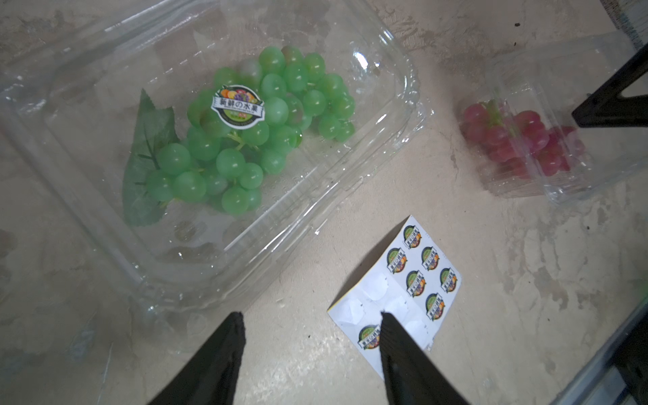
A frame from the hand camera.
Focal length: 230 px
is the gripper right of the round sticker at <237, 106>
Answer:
yes
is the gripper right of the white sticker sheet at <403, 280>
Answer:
no
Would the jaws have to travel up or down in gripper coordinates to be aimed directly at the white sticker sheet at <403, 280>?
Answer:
down
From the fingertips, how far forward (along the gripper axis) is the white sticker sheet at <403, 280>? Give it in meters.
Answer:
0.08 m
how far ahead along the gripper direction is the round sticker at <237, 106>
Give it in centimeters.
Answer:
6 cm
